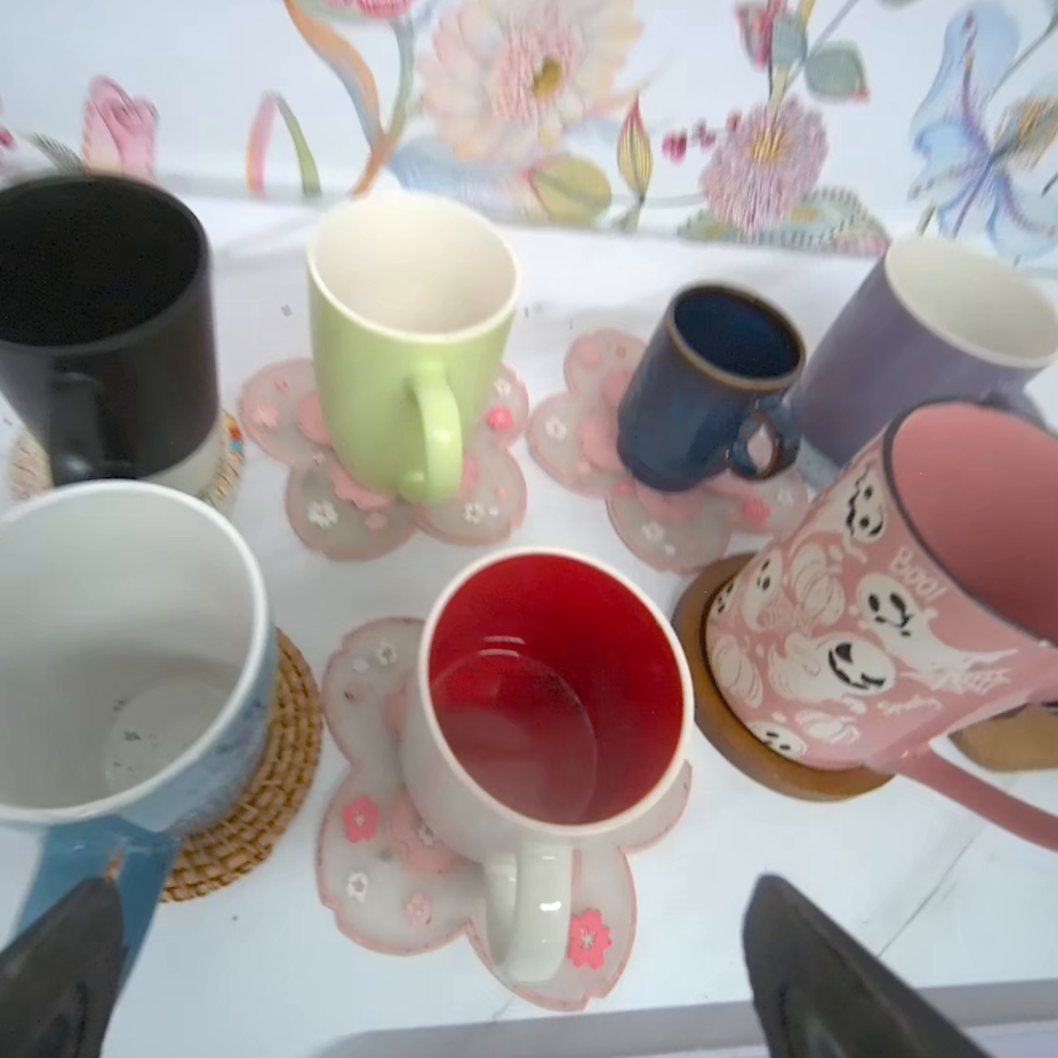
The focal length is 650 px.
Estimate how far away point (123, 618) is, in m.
0.209
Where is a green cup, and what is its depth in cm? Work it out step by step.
Location: (398, 343)
Opposite edges: (310, 319), (498, 373)
Size in the image = sqrt((498 - 310)**2 + (373 - 319)**2) = 196 px
True size ~ 7.3 cm
Distance from the camera = focal length * true size / size in the image = 650 * 7.3 / 196 = 24.2 cm
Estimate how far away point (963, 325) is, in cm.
33.6
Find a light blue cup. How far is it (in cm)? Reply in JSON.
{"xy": [80, 649], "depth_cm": 20.6}
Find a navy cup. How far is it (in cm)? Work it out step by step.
Location: (706, 382)
Opposite edges: (629, 383), (785, 395)
Size in the image = sqrt((785 - 629)**2 + (395 - 383)**2) = 156 px
True size ~ 6.8 cm
Distance from the camera = focal length * true size / size in the image = 650 * 6.8 / 156 = 28.3 cm
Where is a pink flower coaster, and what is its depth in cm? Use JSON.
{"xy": [377, 870], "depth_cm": 23.6}
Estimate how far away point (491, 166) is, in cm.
46.0
